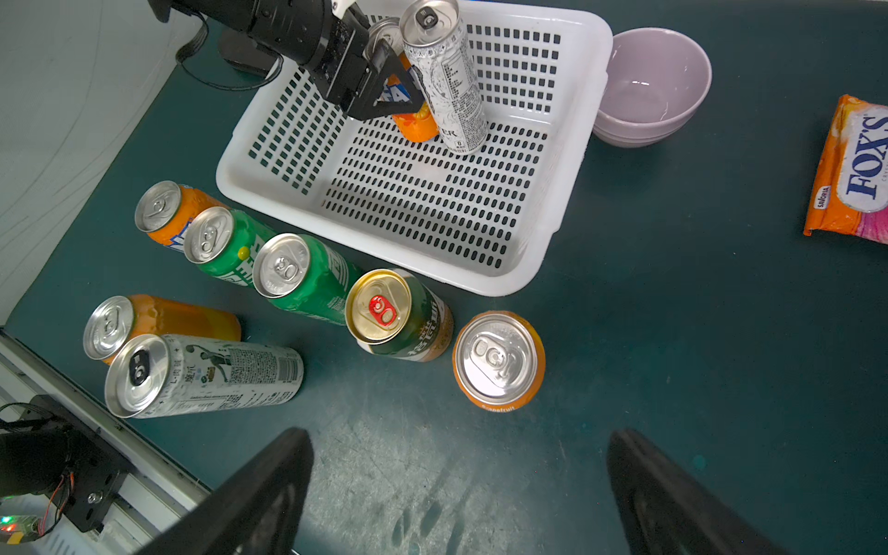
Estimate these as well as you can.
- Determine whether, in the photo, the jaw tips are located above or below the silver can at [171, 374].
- below
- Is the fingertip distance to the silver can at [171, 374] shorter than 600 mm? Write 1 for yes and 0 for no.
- 1
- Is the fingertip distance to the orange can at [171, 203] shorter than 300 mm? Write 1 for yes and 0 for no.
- 0
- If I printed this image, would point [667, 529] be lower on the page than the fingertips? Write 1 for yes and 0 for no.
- 1
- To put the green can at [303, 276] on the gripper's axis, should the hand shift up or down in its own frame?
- down
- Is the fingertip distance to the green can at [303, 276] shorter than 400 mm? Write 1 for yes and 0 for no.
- 1
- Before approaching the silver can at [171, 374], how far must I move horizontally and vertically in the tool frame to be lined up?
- left 206 mm, then down 76 mm
